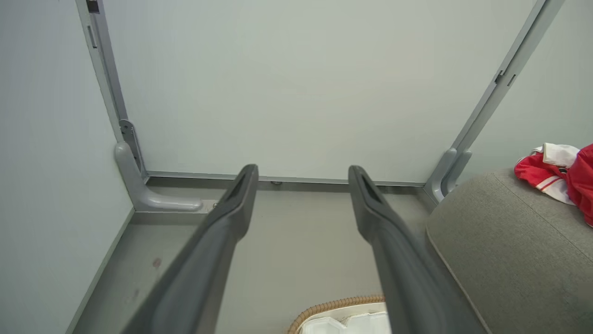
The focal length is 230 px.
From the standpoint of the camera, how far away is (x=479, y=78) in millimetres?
619

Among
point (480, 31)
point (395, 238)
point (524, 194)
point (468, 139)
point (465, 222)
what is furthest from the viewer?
point (468, 139)

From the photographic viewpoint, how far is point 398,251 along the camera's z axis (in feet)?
0.213

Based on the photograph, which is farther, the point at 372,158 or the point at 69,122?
the point at 372,158

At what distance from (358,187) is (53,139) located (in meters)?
0.416

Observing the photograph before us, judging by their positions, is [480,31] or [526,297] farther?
[480,31]

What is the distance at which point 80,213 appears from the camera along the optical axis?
354 millimetres

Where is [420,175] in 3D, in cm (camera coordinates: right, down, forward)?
(44.6, 5.9, 81.2)

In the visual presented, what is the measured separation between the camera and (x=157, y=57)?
473 mm

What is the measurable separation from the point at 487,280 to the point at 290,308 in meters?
0.401

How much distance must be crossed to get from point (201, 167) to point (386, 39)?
591mm

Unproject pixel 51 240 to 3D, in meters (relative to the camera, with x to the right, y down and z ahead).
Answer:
(-0.346, 0.115, 0.295)

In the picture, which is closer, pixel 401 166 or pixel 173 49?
pixel 173 49

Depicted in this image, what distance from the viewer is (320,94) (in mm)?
579

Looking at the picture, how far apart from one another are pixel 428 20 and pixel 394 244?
0.627m

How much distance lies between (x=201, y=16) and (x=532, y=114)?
1020mm

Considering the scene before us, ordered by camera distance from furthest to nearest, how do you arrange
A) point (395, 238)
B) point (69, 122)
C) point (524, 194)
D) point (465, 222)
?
point (465, 222), point (524, 194), point (69, 122), point (395, 238)

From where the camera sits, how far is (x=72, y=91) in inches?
12.56

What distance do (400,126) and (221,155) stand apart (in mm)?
532

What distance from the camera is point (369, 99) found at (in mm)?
607

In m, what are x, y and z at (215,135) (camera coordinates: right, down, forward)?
(-0.218, -0.065, 0.601)

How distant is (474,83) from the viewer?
0.625 metres

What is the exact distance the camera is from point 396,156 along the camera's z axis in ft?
2.436
